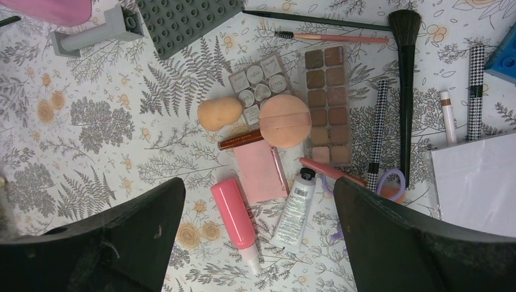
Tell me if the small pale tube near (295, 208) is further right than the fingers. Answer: Yes
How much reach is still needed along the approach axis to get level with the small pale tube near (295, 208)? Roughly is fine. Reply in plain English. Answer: 6 centimeters ahead.
